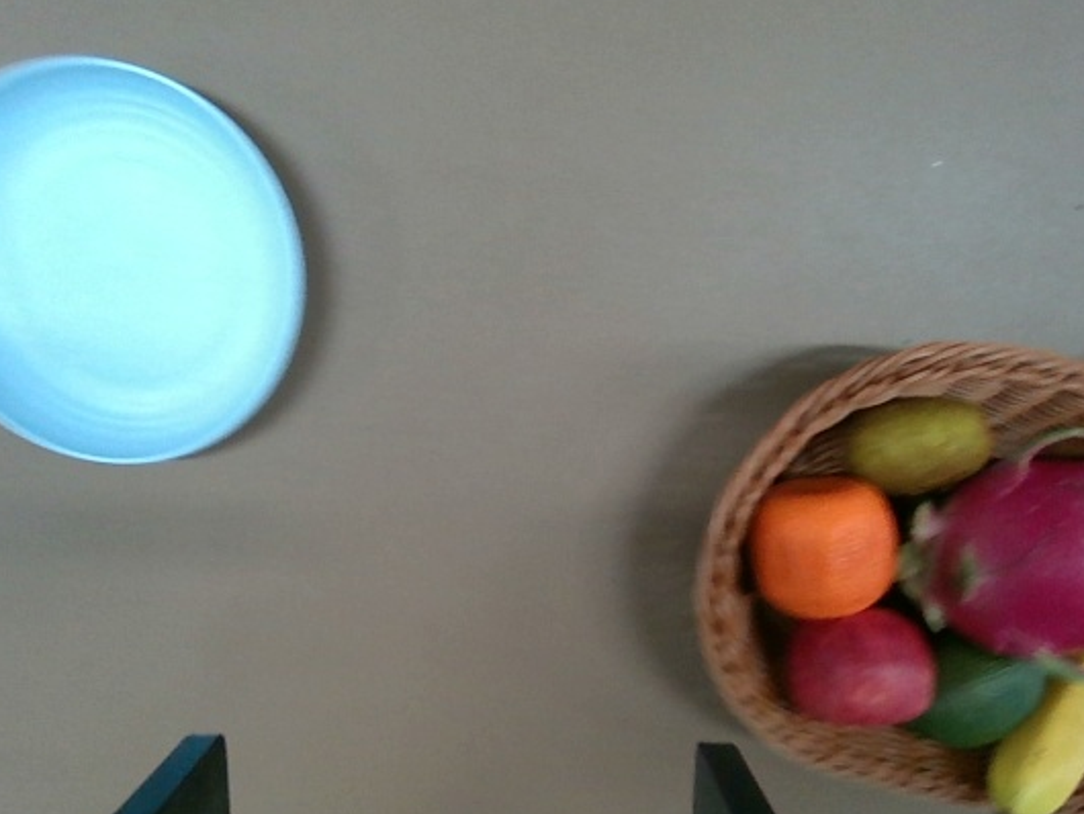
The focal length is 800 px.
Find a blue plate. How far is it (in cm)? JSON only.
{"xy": [103, 264], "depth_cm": 41.8}
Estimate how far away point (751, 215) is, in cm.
42.2
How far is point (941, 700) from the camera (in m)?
0.423
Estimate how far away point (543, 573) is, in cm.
47.1
